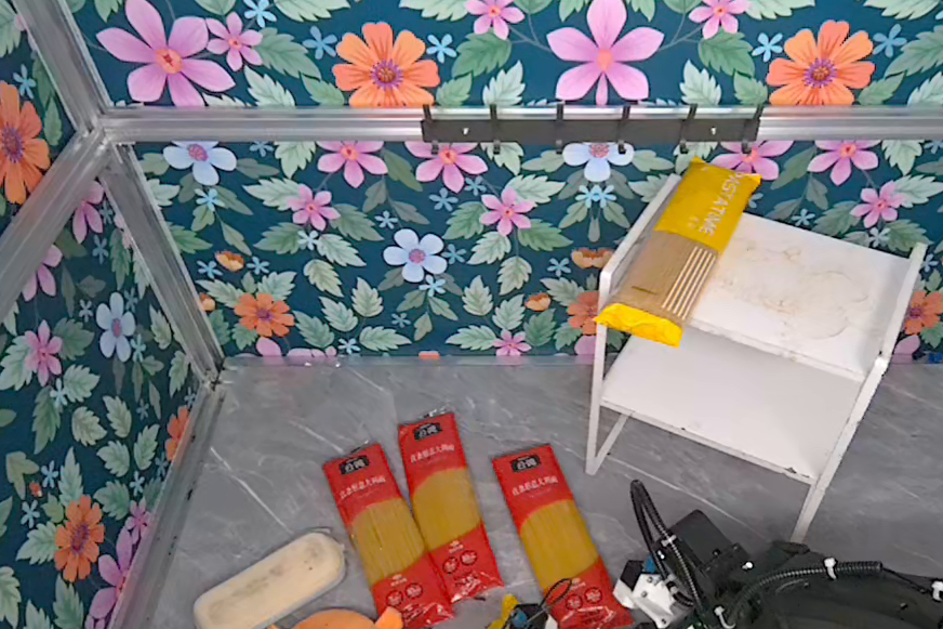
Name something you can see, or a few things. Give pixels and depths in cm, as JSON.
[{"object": "white two-tier shelf", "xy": [789, 332], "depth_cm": 80.0}, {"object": "black hook rail", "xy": [626, 131], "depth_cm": 94.2}]
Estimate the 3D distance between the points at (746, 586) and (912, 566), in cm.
46.0
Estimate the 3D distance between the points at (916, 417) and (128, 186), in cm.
112.8
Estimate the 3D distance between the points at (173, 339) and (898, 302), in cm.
99.1
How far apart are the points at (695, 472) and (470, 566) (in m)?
0.34
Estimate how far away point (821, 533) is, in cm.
101.3
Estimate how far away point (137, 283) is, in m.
1.09
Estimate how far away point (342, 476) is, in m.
1.08
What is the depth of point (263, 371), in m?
1.24
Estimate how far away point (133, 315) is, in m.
1.08
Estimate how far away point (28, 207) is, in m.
0.84
